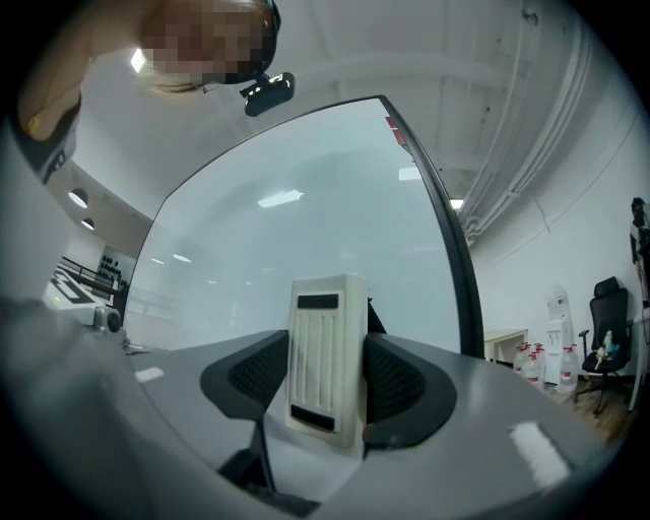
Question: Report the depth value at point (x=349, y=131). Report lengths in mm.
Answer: ~261 mm

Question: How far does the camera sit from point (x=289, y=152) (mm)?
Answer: ~295 mm

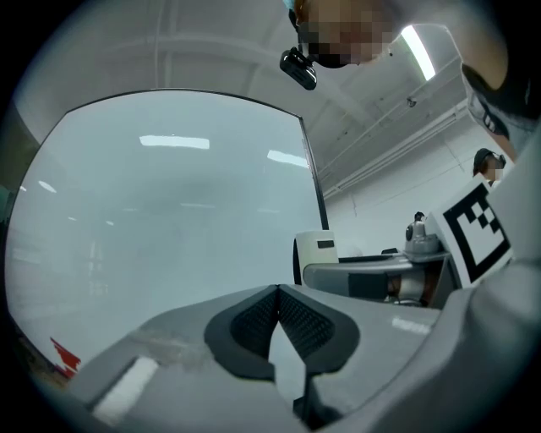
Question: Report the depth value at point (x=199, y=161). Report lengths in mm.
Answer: ~261 mm

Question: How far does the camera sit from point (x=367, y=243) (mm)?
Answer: ~2528 mm

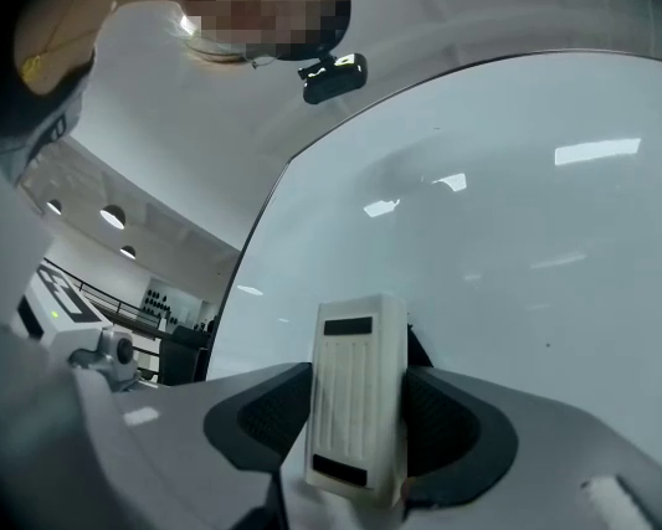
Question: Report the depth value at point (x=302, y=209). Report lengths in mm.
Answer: ~340 mm

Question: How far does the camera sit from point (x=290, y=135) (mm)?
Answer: ~2418 mm

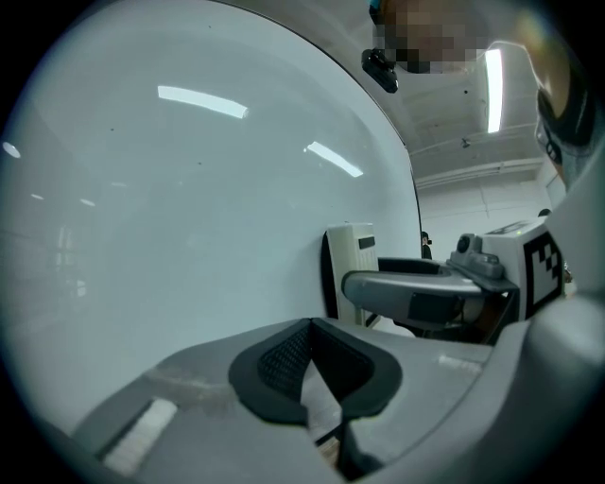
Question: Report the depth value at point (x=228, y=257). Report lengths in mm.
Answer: ~96 mm

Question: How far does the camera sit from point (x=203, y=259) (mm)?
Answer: ~86 mm

